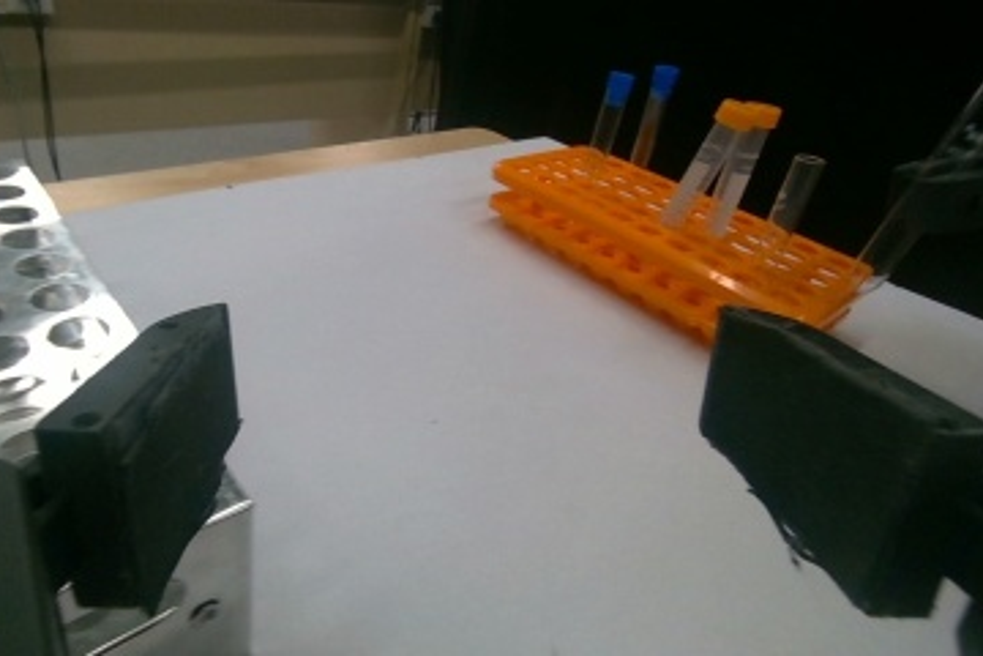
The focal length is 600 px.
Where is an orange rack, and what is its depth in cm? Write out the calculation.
Position in the image: (580, 200)
Edges: (494, 177), (833, 323)
Size in pixels = √((833 − 494)² + (323 − 177)²) = 369 px
Real size ≈ 23.8 cm
Distance = focal length × real size ÷ size in pixels = 600 × 23.8 ÷ 369 = 38.7 cm
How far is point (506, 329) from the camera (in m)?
0.359
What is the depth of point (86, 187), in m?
0.482
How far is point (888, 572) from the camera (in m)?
0.067
